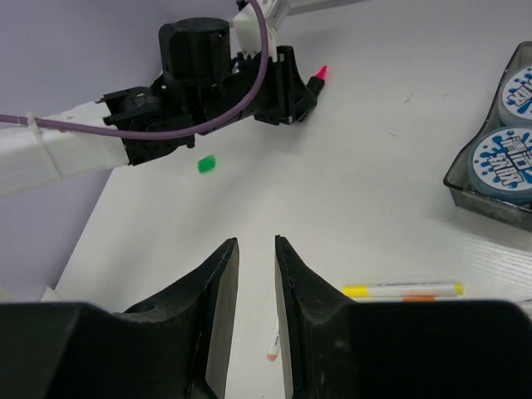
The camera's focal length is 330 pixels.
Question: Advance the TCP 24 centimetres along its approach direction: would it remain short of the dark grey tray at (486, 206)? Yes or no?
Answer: no

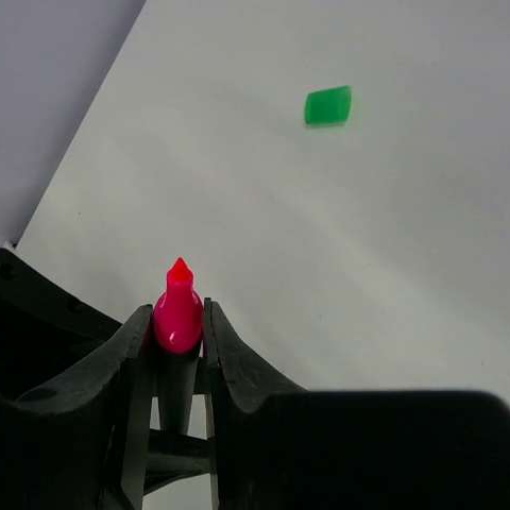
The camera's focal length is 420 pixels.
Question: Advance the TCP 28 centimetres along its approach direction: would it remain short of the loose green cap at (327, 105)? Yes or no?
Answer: no

